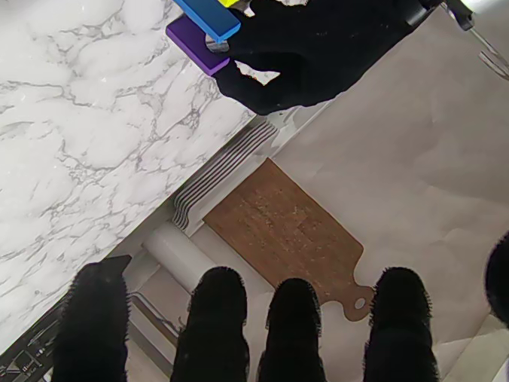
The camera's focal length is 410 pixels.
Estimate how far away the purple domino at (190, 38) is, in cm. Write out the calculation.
Actual size ≈ 4.4 cm
Edges: (173, 21), (221, 69)
Size in the image = √((221 − 173)² + (69 − 21)²) = 68 px
Distance = focal length × actual size / size in the image = 410 × 4.4 / 68 = 26.5 cm
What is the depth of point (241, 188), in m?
0.744
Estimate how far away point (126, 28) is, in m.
0.244
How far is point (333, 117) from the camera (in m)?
0.785
